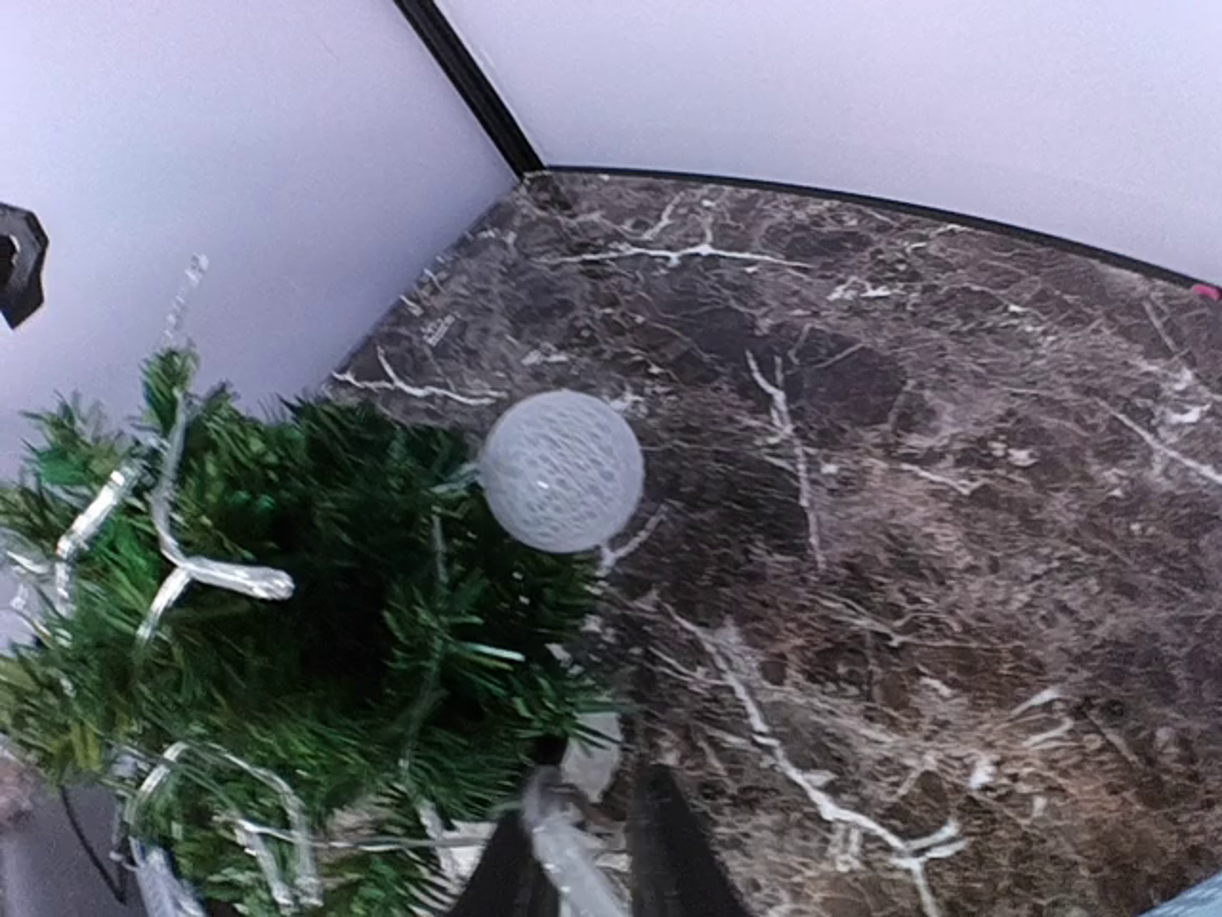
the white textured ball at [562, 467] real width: 4.8 centimetres
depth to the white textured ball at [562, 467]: 19.1 centimetres
